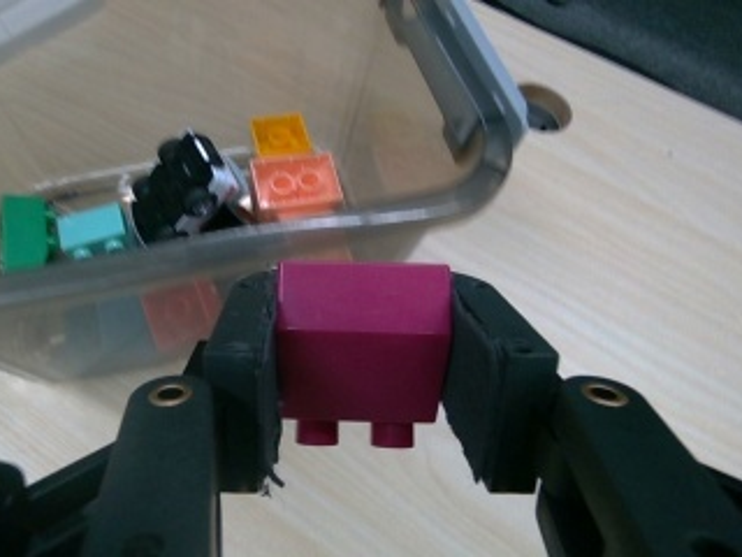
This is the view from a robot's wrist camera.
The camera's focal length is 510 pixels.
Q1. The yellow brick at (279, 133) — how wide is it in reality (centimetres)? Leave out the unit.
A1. 3.4

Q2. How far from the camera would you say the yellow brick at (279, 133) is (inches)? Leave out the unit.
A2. 11.9

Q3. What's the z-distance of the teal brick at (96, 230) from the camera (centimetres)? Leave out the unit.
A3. 25.0

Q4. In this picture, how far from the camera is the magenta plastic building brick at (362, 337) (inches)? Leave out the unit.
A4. 3.7

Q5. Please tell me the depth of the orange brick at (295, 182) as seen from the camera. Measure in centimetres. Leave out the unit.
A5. 29.1

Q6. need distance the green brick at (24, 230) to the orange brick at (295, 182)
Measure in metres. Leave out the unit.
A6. 0.143

